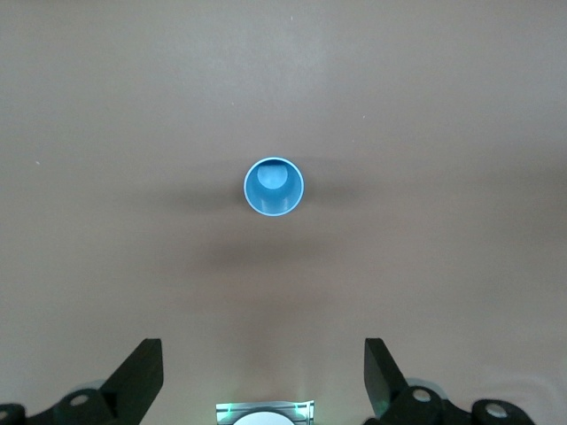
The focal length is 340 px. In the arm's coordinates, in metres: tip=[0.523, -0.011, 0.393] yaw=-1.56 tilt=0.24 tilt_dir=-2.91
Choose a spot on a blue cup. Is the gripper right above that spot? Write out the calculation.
Blue cup: at (275, 186)
Going straight down, the gripper lands at: (265, 175)
Offset right in the image ≈ 0.015 m
Offset up in the image ≈ -0.017 m
Image right, in the arm's axes = (cos(yaw), sin(yaw)) = (cos(-1.56), sin(-1.56)) = (0.011, -1.000)
Image up, in the arm's axes = (-sin(yaw), cos(yaw)) = (1.000, 0.011)
Move = offset right * image right + offset up * image up = 0.015 * (0.011, -1.000) + (-0.017) * (1.000, 0.011) = (-0.017, -0.015) m
Goal = tip + move = (0.523, -0.011) + (-0.017, -0.015) = (0.506, -0.026) m
Length of the move = sqrt((-0.017)^2 + (-0.015)^2) = 0.023 m
Lined up (within 0.02 m)? 0.023 >= 0.02, so no
